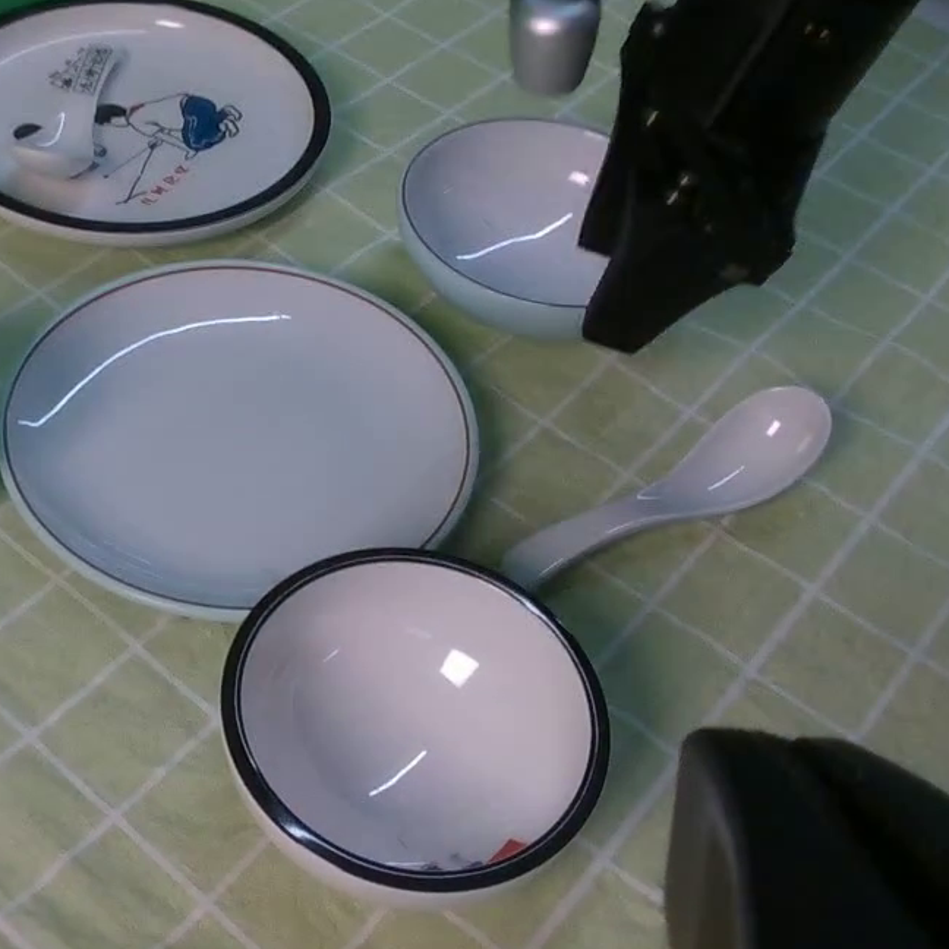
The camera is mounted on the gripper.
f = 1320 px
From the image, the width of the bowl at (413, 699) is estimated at 11.1 centimeters.
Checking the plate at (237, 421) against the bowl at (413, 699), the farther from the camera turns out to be the plate.
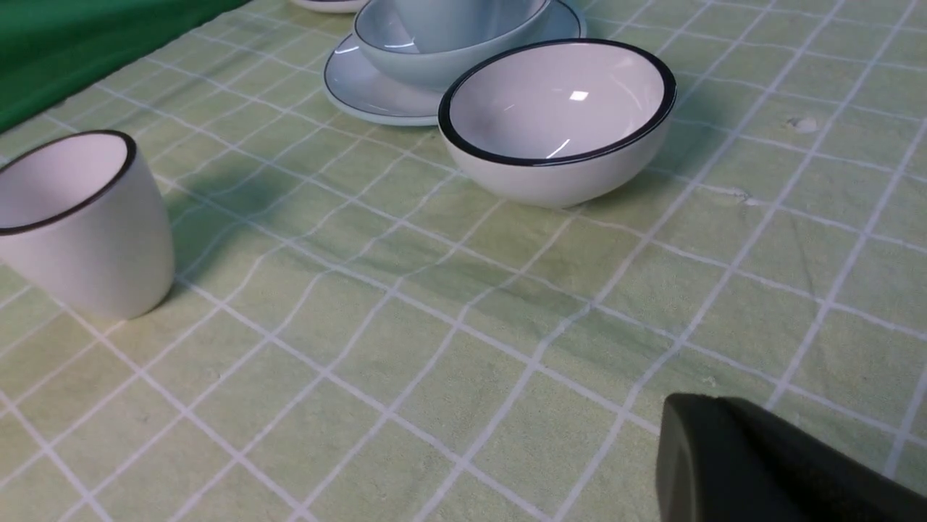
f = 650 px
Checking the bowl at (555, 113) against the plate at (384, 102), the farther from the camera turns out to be the plate.
